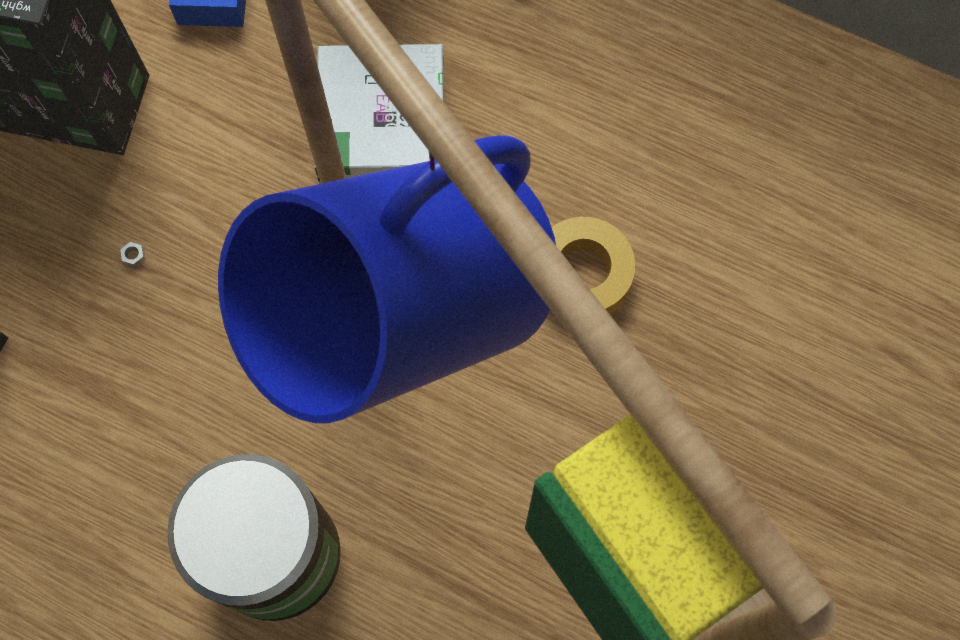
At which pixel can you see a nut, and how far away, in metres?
(128, 250), 0.780 metres

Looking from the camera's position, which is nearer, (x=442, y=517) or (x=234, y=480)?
(x=234, y=480)

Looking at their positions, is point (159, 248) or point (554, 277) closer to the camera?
point (554, 277)

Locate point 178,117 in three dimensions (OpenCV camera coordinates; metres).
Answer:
(-0.191, -0.128, 0.810)

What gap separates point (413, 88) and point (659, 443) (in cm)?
12.7

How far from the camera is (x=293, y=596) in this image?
0.647 meters

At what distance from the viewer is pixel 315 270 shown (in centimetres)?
50.7

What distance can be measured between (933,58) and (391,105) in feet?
1.732

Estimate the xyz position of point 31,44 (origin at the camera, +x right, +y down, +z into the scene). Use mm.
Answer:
(-237, -146, 675)

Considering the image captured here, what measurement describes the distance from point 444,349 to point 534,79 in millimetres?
399

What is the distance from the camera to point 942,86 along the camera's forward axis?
81.5 centimetres

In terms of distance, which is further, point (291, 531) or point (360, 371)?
point (291, 531)

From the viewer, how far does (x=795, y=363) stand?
0.760 m

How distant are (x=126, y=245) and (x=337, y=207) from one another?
15.13 inches

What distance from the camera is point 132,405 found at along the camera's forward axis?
0.754m

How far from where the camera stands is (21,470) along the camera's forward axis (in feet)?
2.437

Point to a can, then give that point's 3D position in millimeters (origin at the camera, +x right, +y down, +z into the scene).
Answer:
(253, 538), at (-110, 106, 621)

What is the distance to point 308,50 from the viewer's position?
1.647ft

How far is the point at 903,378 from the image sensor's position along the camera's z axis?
2.485 ft
